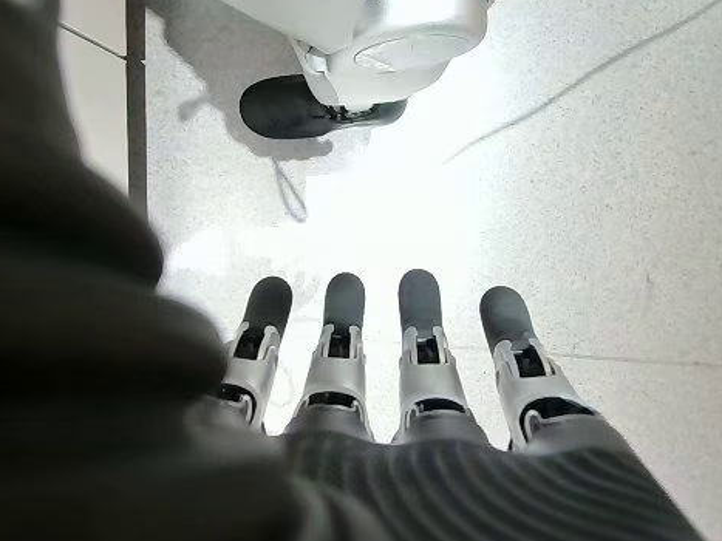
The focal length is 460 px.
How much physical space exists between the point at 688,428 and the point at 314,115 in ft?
1.84

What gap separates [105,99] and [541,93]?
43.4 cm

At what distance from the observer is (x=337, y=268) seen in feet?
1.81

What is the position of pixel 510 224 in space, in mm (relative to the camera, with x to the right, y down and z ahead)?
(169, -51, 533)

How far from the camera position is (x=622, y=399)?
1.804ft

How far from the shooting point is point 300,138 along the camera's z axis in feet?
1.69

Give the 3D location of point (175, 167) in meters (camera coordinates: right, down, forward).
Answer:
(-0.214, -0.118, 0.528)

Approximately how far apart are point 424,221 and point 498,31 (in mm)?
211

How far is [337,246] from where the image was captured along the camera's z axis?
547mm

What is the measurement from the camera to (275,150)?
1.737 ft

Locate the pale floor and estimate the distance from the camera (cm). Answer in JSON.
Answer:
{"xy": [688, 200], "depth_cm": 52.2}

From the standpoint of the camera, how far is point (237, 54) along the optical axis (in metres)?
0.51

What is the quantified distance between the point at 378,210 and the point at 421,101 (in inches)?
4.98

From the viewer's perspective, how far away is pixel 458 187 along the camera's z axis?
530mm

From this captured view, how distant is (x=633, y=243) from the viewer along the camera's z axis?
52.8 centimetres
